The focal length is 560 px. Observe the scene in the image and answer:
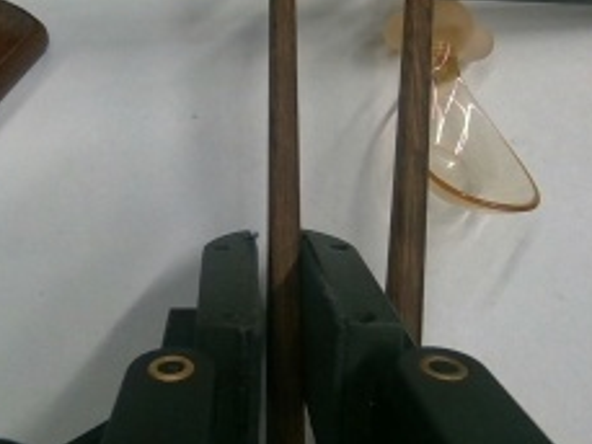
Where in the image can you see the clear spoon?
(469, 151)

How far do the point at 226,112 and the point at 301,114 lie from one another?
1.8 cm

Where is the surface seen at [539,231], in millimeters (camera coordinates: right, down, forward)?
(54, 2, 134)

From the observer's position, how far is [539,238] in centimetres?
13.3

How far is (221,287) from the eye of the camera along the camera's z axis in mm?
82

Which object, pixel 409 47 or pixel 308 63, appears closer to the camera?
pixel 409 47

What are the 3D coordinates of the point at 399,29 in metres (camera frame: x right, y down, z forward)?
(0.026, -0.050, 0.151)

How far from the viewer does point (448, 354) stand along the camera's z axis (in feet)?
0.242

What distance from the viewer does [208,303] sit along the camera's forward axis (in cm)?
7.8

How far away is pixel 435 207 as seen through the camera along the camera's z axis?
0.131 m

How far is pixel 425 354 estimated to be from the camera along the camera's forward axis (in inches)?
2.87

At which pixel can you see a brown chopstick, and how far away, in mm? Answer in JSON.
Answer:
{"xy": [285, 101], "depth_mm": 104}

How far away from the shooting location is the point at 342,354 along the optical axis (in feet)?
0.241

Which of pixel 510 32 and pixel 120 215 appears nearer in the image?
pixel 120 215

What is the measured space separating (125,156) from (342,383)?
0.075m

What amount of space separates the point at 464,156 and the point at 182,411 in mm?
100

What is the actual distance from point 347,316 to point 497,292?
0.204 feet

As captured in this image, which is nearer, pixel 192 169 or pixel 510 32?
pixel 192 169

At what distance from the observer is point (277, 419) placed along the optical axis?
0.275 ft
